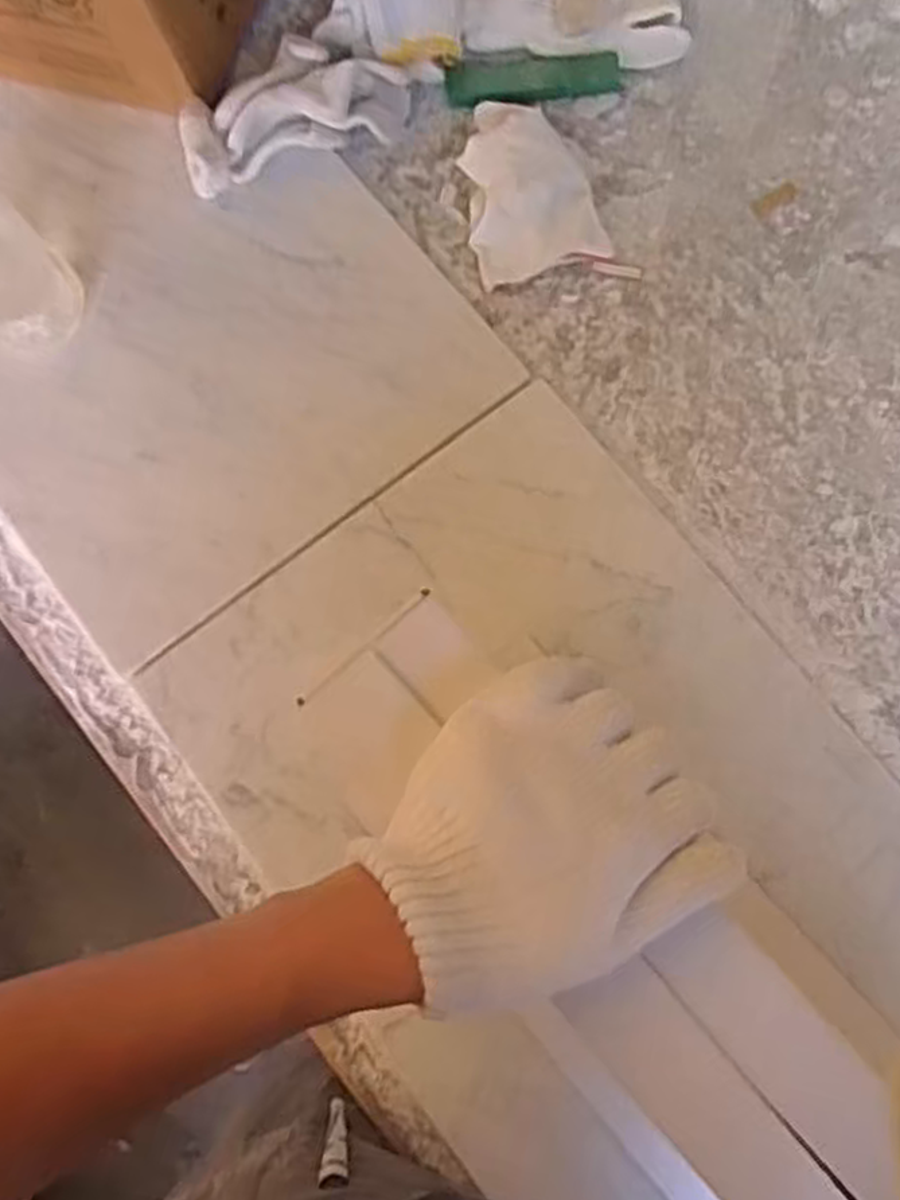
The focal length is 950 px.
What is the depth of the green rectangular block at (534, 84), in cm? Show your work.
Opposite edges: (443, 83), (623, 71)
Physical size ≈ 11.8 cm
Size in pixels = √((623 - 443)² + (83 - 71)²) = 180 px
Depth = focal length · physical size / size in pixels = 950 · 11.8 / 180 = 62.3 cm
